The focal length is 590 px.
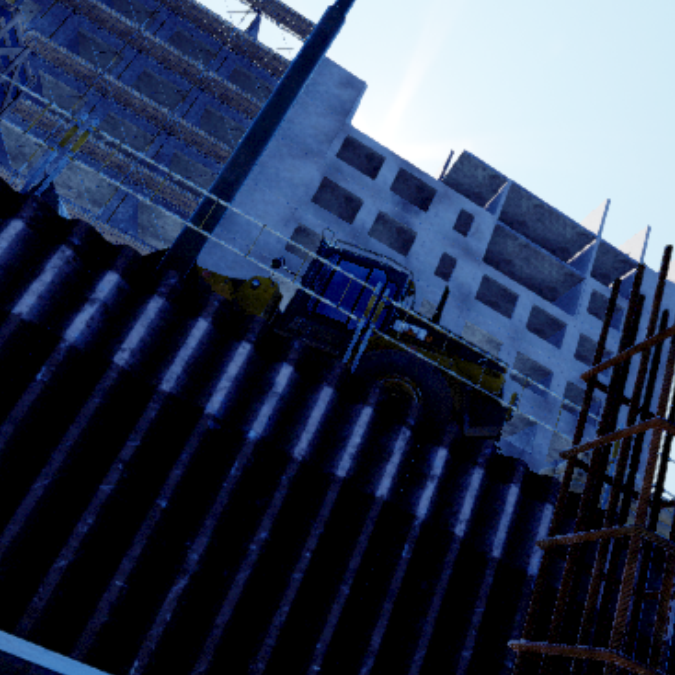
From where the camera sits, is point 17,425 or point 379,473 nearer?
point 17,425

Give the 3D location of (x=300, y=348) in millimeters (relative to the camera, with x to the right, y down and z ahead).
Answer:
(-398, 165, 6577)

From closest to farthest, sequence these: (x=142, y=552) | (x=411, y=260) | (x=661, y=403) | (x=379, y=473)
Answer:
1. (x=661, y=403)
2. (x=142, y=552)
3. (x=379, y=473)
4. (x=411, y=260)

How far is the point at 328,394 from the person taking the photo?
6.45 meters

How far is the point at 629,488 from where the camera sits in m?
2.36

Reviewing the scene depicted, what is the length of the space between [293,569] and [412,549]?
133 cm

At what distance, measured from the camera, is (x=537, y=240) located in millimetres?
47308

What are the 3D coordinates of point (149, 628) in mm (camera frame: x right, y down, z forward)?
(-1681, 2609, 4962)

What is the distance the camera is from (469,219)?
43.0 metres

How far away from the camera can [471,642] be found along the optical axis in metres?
5.76

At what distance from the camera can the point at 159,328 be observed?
6.26m

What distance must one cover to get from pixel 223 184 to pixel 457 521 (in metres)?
5.12

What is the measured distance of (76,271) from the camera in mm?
6264

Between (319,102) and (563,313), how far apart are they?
70.2 ft

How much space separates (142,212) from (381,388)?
32503 mm

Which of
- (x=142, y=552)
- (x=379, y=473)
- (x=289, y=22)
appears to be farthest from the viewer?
(x=289, y=22)

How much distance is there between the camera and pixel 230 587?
17.4 feet

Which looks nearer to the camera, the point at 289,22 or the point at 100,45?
the point at 100,45

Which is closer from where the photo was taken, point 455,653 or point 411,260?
point 455,653

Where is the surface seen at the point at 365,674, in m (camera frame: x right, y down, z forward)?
(0.27, 3.31, 5.32)

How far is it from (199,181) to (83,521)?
35.4m

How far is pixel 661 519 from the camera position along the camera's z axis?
837cm

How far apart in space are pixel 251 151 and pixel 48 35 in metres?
34.9
